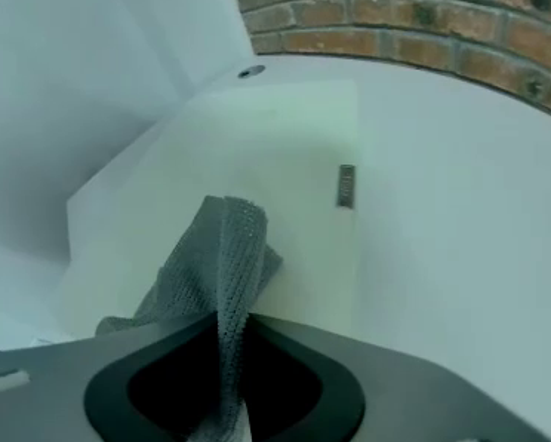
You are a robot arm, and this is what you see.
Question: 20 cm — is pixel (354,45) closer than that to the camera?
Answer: no

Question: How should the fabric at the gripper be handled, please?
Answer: Grip it firmly and avoid snagging it.

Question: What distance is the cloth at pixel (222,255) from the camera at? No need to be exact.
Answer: 10 cm

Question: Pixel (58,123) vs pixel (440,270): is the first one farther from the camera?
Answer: yes

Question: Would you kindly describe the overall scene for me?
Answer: A gripper with dark edges is at the bottom of the view, with a textured piece of fabric bunched up at its opening. Beyond it are smooth white surfaces and a paler panel with a small dark rectangular mark. A strip of brickwork curves across the top right.

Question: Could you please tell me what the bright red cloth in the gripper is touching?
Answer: The cloth in the gripper is actually grey, and it seems to be hanging over or resting near a pale, smooth surface.

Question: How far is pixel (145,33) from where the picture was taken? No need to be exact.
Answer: 34 cm

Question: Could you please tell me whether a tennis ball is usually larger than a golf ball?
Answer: Yes, a tennis ball is larger than a golf ball.

